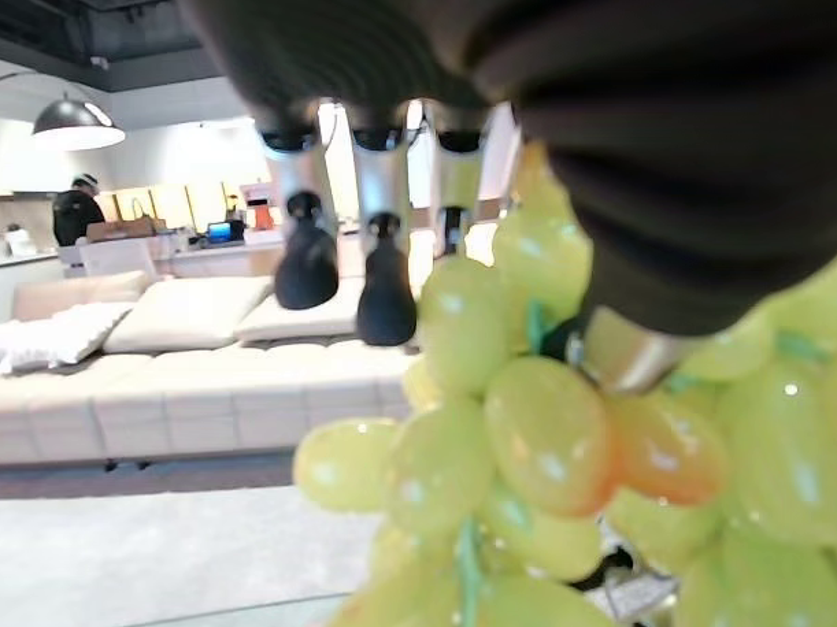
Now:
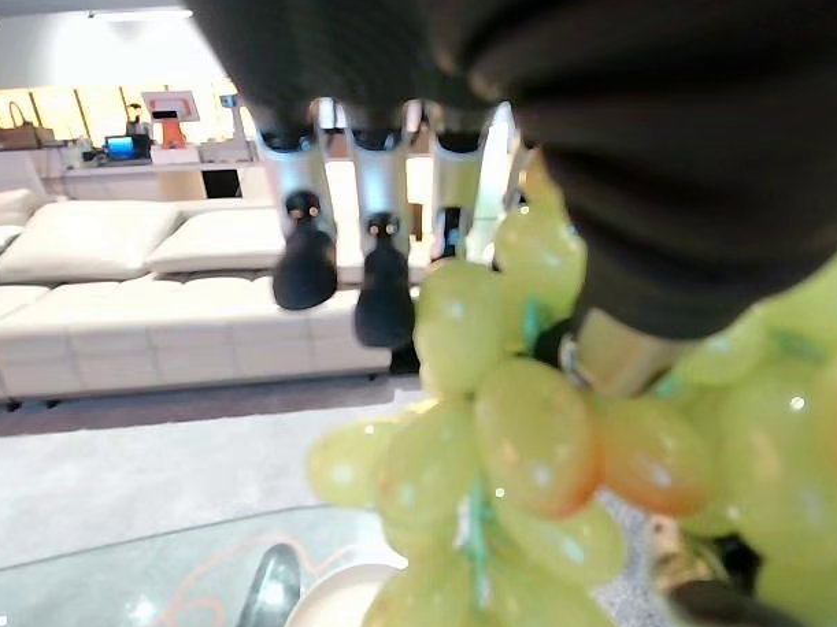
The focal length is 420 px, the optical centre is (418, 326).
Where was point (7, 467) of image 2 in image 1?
[98, 527]
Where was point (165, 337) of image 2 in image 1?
[246, 402]
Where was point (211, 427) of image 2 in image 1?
[283, 494]
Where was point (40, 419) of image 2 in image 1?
[132, 480]
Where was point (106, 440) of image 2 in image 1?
[187, 503]
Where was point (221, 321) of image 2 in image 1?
[297, 386]
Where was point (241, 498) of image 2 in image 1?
[309, 573]
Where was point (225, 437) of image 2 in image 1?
[296, 504]
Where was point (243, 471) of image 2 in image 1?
[312, 542]
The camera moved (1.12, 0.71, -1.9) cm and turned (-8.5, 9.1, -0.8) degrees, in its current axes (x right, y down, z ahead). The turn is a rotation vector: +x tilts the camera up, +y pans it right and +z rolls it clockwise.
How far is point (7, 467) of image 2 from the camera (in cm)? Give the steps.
In image 1: (98, 527)
Lens distortion: small
With the camera's turn undone = (98, 527) rotated by (8.5, -9.1, 0.8) degrees = (0, 473)
Parallax in x = 0 - 7 = -7 px, too small to triangulate
Depth ≈ 128.4 cm
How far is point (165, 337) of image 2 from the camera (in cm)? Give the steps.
In image 1: (246, 402)
Lens distortion: small
With the camera's turn undone = (246, 402) rotated by (8.5, -9.1, 0.8) degrees = (165, 339)
Parallax in y = 339 - 337 = 2 px, too small to triangulate
Depth ≈ 146.0 cm
